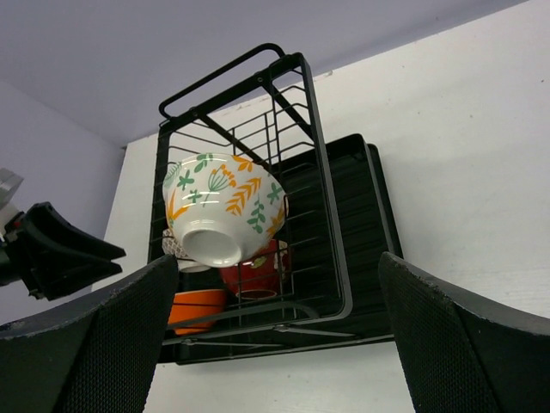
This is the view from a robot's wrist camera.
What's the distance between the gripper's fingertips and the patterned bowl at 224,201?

approx. 0.124 meters

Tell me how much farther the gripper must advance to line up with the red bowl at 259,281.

approx. 0.142 meters

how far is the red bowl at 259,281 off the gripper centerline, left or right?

left: 0.030 meters

